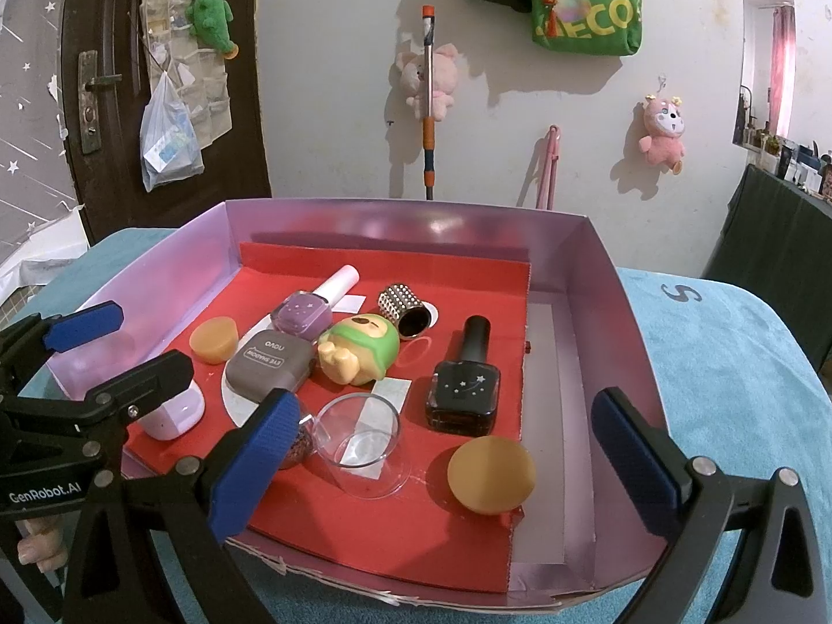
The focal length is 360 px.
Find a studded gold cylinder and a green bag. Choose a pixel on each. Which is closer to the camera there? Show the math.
Studded gold cylinder: pixel (400, 304), depth: about 21.9 cm
Green bag: pixel (595, 12), depth: about 65.1 cm
Compare the depths: 21.9 < 65.1
Closer to the camera: studded gold cylinder
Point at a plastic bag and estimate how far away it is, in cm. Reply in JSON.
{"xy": [171, 155], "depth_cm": 65.3}
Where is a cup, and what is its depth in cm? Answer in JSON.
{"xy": [357, 429], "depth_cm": 16.7}
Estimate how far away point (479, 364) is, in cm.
18.0
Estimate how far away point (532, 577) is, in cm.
10.6
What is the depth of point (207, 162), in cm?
90.4
